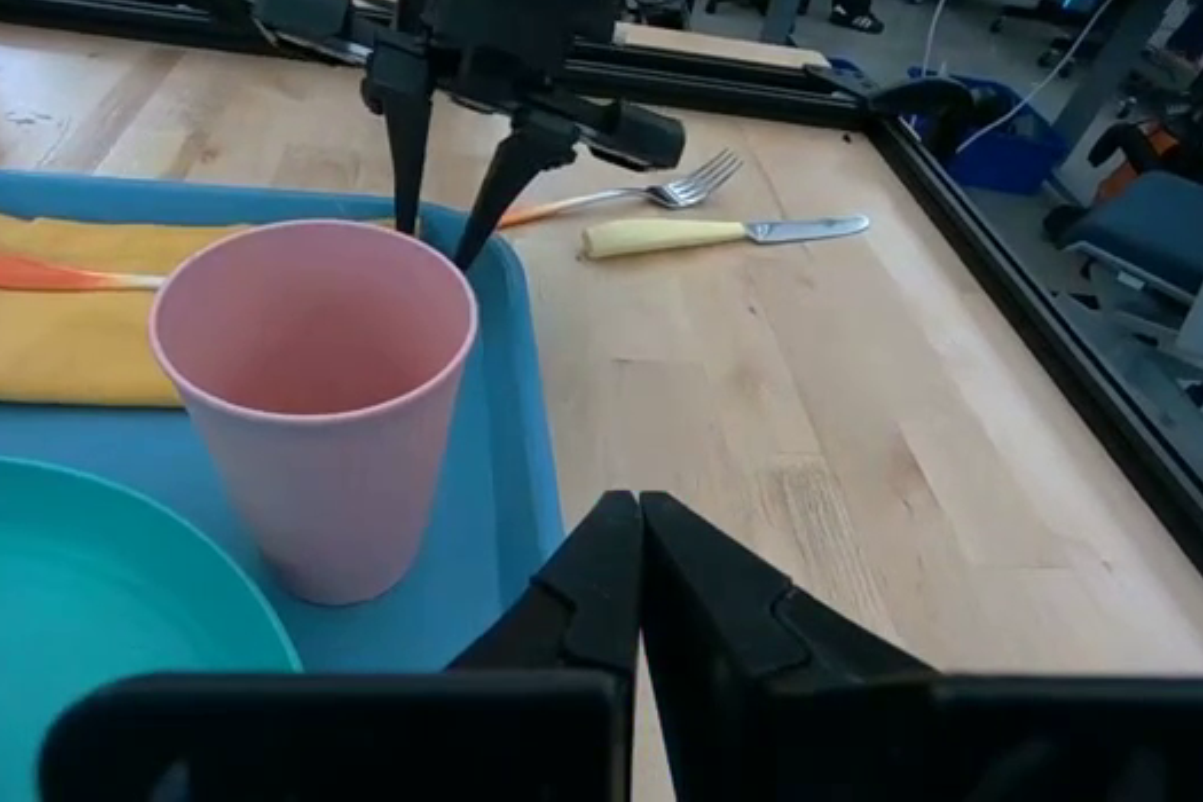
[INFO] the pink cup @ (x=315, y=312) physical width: 78 mm.
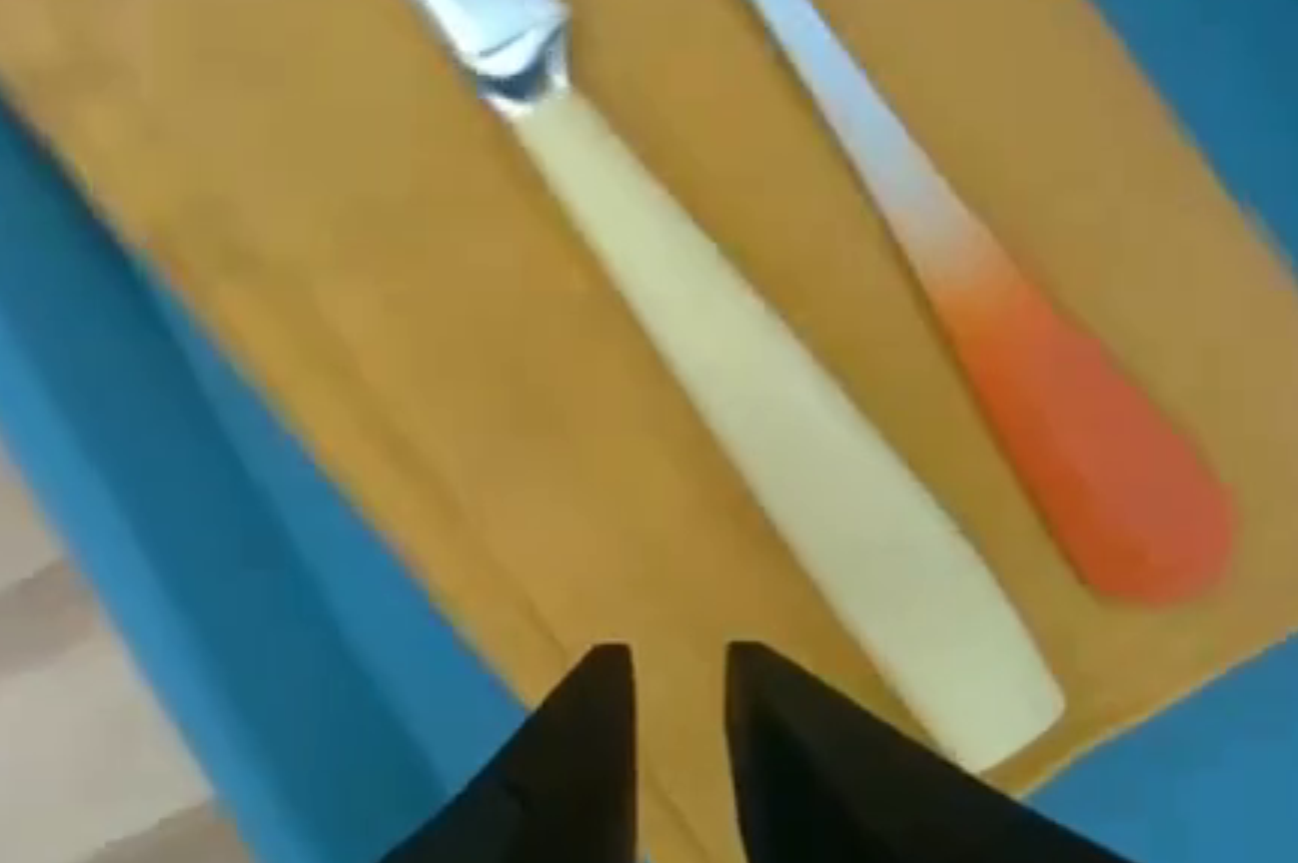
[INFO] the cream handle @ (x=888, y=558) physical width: 17 mm.
